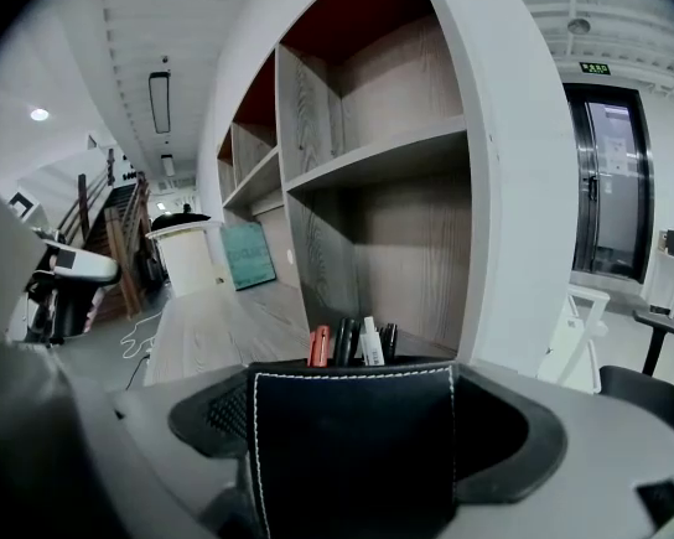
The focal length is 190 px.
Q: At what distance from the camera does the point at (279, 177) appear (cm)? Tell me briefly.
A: Around 40.9 cm.
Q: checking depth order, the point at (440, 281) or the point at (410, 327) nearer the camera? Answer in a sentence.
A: That would be the point at (440, 281).
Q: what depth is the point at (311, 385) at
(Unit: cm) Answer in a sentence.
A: The camera is 8.3 cm from the point at (311, 385).
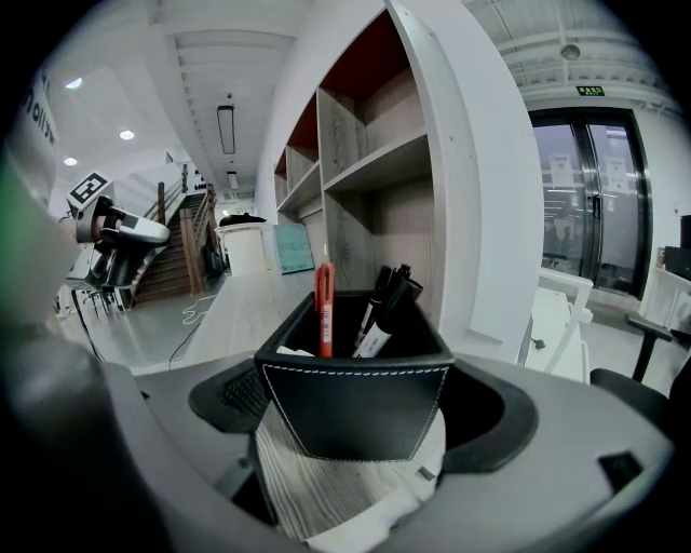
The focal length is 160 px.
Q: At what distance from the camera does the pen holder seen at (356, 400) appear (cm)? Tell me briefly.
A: Around 7.5 cm.
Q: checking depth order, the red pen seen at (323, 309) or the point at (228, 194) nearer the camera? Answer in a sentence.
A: That would be the red pen seen at (323, 309).
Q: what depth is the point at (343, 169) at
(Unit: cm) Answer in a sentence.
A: The camera is 32.8 cm from the point at (343, 169).
